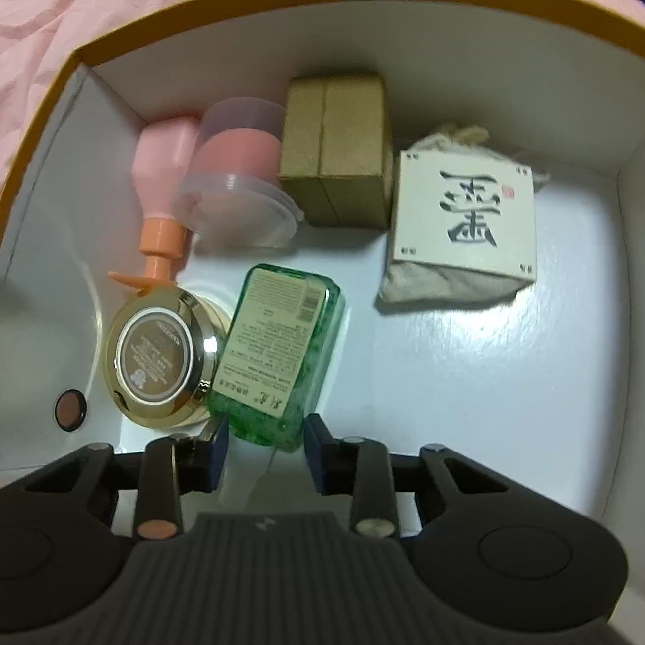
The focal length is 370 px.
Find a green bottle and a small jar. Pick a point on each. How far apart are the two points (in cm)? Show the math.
Green bottle: at (274, 359), depth ≈ 15.8 cm
Small jar: at (164, 341), depth ≈ 17.7 cm
Difference across the image ≈ 5.4 cm
Depth difference = 17.7 − 15.8 = 1.9 cm
Straight-line distance = √(difference across the image² + depth difference²) = √(5.4² + 1.9²) = 5.7 cm
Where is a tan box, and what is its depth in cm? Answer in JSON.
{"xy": [299, 166], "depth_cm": 13.7}
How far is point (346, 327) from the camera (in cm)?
17.8
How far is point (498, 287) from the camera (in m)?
0.140
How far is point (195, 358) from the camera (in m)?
0.171
